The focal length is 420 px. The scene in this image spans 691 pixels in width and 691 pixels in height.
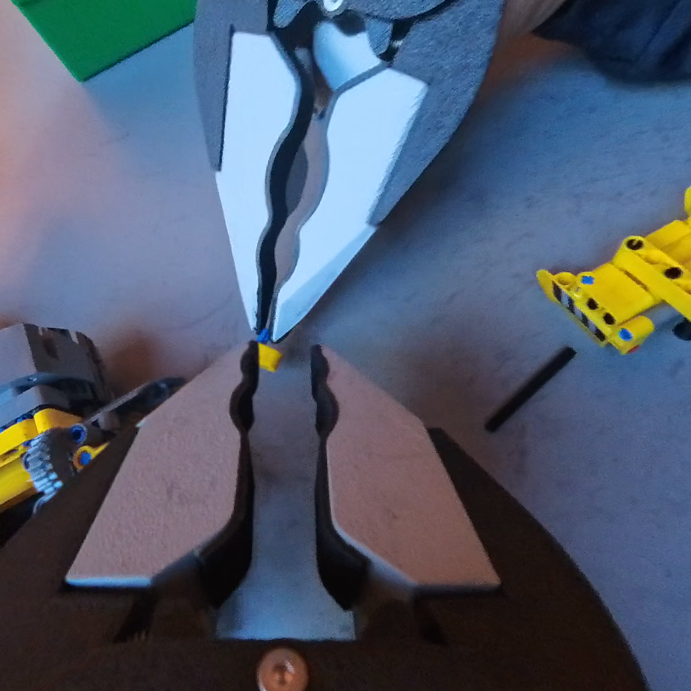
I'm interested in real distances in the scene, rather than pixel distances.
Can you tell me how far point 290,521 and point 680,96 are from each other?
26.5 centimetres

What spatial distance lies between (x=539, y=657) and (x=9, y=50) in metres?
0.464

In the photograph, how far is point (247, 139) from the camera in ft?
0.480

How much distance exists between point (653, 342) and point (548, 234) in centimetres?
6.2

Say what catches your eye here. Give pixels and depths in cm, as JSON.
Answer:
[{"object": "loose yellow beam assembly", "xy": [670, 271], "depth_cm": 16.8}, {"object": "thin black rod", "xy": [530, 388], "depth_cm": 17.8}]

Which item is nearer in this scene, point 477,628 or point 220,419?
point 477,628

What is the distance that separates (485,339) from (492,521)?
0.411ft

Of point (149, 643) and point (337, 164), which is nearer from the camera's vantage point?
point (149, 643)

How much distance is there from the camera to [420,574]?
64 mm

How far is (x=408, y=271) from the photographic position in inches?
8.16

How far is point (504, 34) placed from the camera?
174 mm

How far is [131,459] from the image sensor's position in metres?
0.078

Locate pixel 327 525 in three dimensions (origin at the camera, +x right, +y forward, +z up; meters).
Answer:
(-0.004, 0.071, -0.032)

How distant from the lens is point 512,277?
20.2 centimetres

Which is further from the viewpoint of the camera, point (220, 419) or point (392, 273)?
point (392, 273)

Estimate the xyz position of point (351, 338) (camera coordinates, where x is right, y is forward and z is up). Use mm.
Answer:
(1, 196, 2)

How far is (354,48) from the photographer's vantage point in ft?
0.466

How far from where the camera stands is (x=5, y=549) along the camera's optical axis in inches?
2.26
